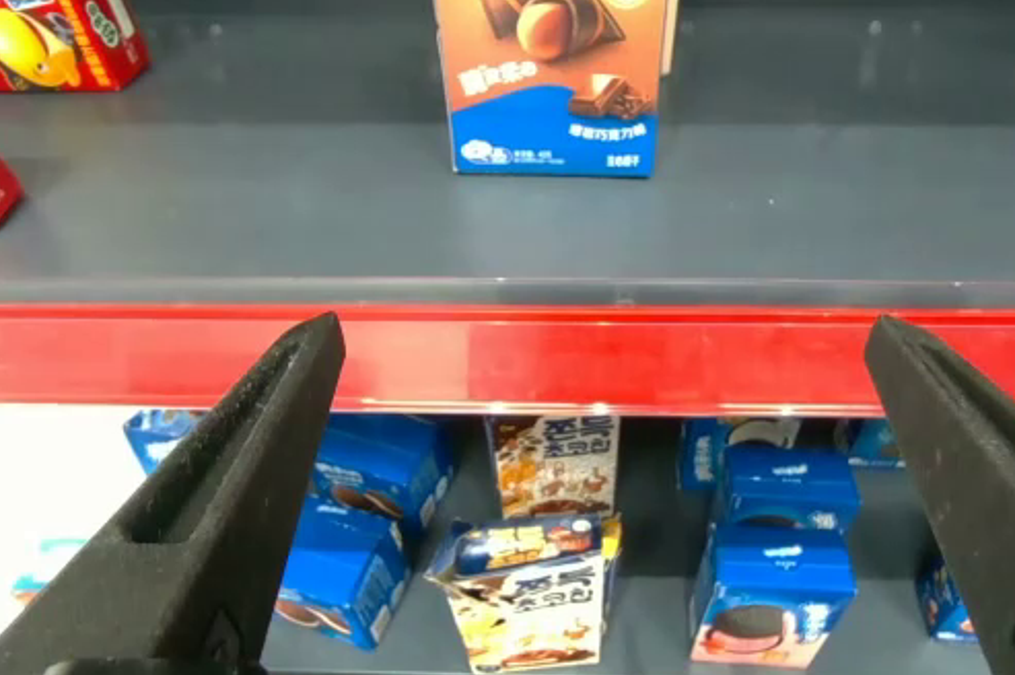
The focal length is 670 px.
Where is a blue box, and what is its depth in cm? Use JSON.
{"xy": [552, 79], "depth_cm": 25.2}
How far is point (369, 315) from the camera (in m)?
0.23
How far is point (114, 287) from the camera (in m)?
0.23
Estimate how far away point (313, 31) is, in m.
0.39
